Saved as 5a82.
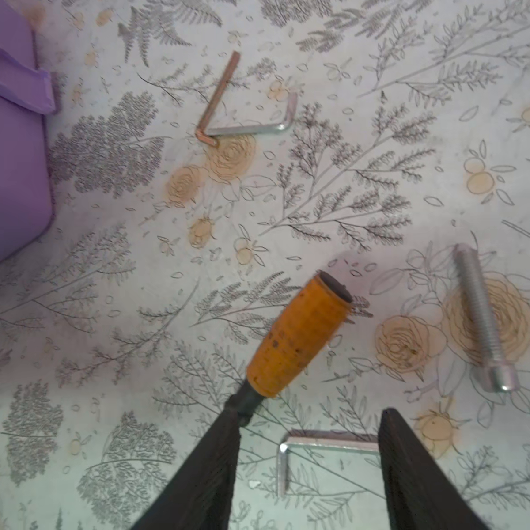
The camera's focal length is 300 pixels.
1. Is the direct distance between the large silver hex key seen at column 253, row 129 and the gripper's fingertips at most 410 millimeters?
yes
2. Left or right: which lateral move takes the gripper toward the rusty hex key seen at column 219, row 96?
left
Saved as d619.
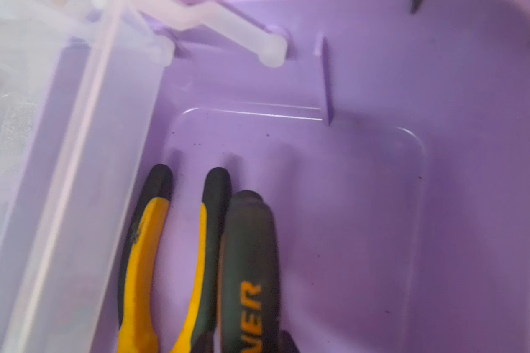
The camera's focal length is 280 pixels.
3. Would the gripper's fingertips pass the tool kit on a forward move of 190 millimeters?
yes
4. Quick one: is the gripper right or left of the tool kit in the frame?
right
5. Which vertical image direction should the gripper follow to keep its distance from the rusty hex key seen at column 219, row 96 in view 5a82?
down
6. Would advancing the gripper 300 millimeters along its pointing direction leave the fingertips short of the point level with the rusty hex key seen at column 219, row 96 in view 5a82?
no
